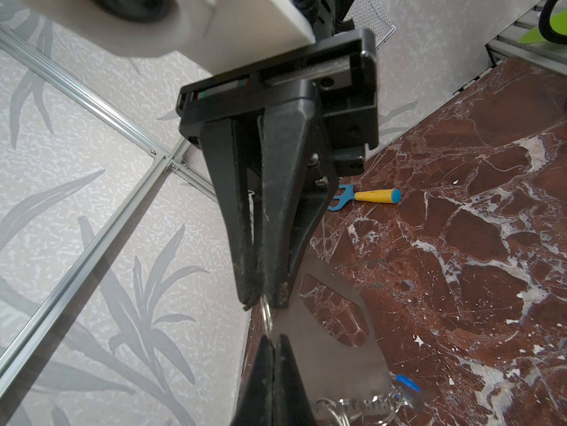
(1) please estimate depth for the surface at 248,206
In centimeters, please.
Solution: Around 11.3 cm.
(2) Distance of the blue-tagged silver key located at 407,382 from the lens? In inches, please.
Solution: Maybe 11.9 in.
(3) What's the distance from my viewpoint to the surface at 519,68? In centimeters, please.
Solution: It's roughly 42.5 cm from the lens.
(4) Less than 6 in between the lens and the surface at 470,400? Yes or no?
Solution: no
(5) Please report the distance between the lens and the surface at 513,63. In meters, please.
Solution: About 0.439 m.
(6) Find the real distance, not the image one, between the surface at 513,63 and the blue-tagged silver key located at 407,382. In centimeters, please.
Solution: Estimated: 53.3 cm.
